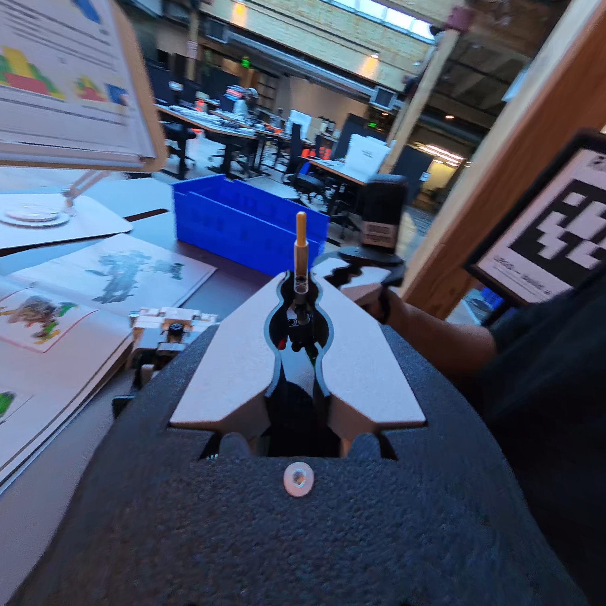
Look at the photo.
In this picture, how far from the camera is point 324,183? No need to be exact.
133 inches

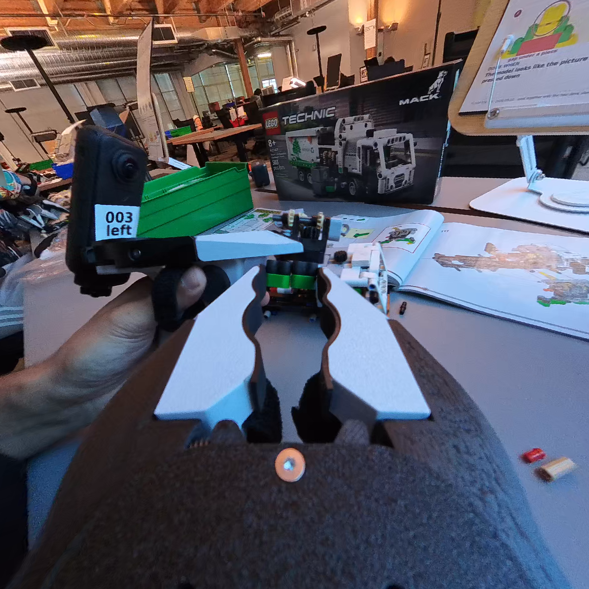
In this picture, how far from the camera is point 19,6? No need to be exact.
160 inches

